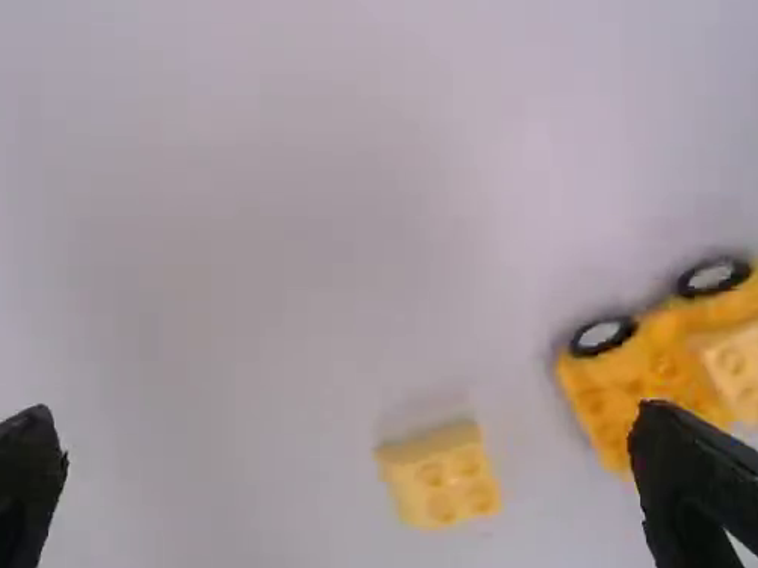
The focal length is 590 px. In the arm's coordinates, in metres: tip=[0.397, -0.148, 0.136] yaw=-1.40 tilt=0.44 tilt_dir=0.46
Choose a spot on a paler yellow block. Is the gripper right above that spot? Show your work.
Paler yellow block: pixel (438, 473)
Going straight down, the gripper lands at: (397, 287)
Gap right in the picture: about 0.017 m
Gap up in the picture: about -0.075 m
Picture right, in the arm's axes = (cos(yaw), sin(yaw)) = (cos(-1.40), sin(-1.40)) = (0.170, -0.985)
Picture up, in the arm's axes = (-sin(yaw), cos(yaw)) = (0.985, 0.170)
Move = gap right * picture right + gap up * picture up = 0.017 * (0.170, -0.985) + (-0.075) * (0.985, 0.170) = (-0.071, -0.029) m
Goal = tip + move = (0.397, -0.148) + (-0.071, -0.029) = (0.326, -0.177) m
Length of the move = sqrt((-0.071)^2 + (-0.029)^2) = 0.077 m
Lined up (within 0.02 m)? 0.077 >= 0.02, so no
